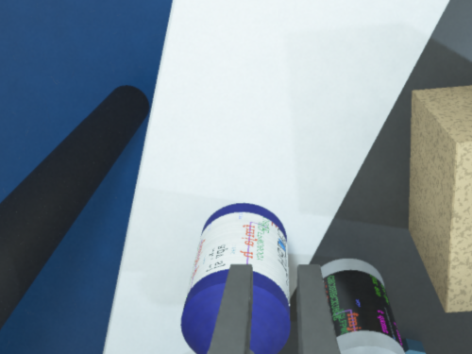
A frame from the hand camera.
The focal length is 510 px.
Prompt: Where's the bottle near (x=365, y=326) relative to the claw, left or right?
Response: Looks like right.

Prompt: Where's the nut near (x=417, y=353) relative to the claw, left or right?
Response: Looks like right.

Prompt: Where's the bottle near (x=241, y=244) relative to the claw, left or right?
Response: Looks like left.

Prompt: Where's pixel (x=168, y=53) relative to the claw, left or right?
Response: Looks like left.

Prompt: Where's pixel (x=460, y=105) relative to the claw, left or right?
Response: Looks like right.

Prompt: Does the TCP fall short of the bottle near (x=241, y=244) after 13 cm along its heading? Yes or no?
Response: Yes.

